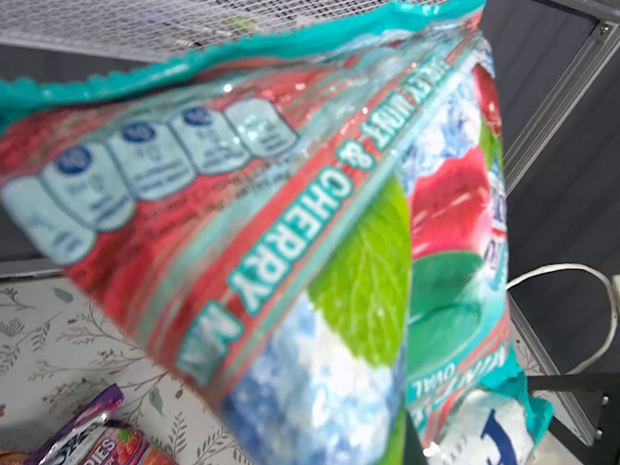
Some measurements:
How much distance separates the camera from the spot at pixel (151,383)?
Around 508 mm
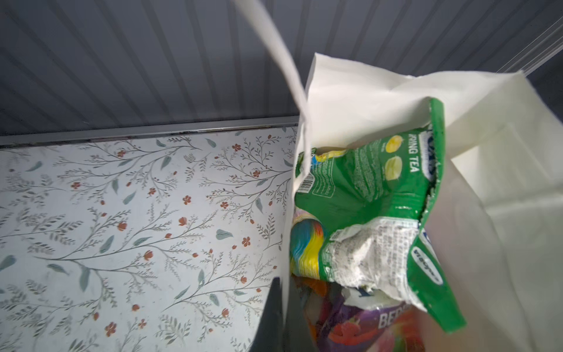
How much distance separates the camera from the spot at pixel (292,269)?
Around 127 mm
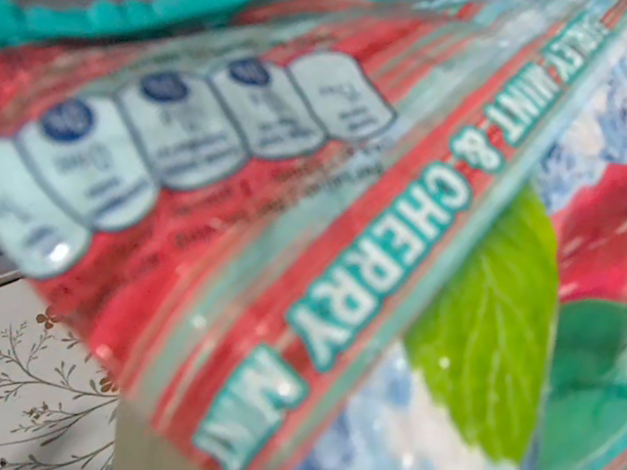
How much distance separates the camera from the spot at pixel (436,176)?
Around 71 mm
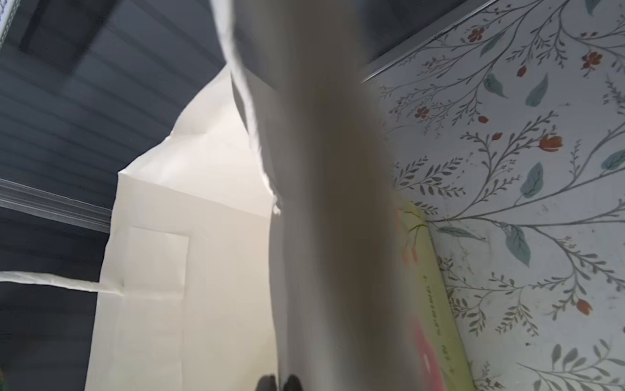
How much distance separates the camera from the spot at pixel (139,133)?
Around 564 mm
